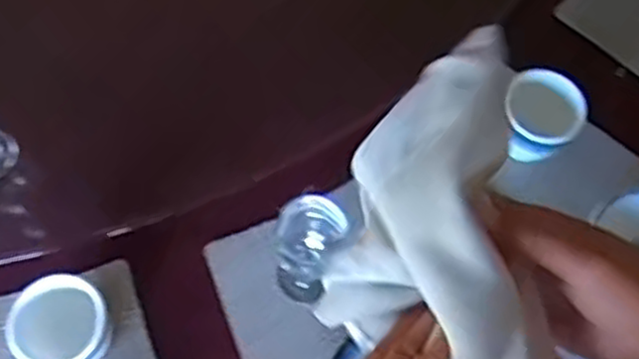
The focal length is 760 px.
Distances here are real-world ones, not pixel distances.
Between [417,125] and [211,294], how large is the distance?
367 mm

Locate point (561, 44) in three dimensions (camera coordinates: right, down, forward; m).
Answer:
(0.261, -0.147, 0.814)

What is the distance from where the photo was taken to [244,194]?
0.690 meters

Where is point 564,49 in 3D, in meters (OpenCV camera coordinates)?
(0.265, -0.142, 0.816)

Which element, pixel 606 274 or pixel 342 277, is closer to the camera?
pixel 606 274

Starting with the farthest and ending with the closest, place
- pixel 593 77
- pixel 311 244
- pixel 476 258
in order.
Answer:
pixel 593 77
pixel 311 244
pixel 476 258

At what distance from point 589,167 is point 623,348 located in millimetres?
371

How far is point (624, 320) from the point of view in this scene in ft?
1.162

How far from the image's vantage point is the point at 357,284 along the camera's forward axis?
0.394 m

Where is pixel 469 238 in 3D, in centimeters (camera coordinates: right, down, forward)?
(6.4, 2.5, 32.7)

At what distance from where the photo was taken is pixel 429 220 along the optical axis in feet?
1.094

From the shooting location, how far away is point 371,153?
376mm

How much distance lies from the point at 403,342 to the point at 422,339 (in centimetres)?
1.1

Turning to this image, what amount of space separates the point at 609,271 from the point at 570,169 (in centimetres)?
39.6

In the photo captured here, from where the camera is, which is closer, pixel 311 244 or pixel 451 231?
pixel 451 231

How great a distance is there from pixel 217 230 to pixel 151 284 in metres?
0.075

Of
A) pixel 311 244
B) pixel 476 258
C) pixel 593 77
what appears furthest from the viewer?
pixel 593 77

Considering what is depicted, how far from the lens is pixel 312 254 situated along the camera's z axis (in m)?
0.635

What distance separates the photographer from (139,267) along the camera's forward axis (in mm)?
688

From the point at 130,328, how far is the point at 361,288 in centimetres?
33.7

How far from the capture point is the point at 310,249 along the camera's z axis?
632mm

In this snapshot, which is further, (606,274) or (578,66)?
(578,66)

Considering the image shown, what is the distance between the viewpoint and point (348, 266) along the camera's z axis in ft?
1.297
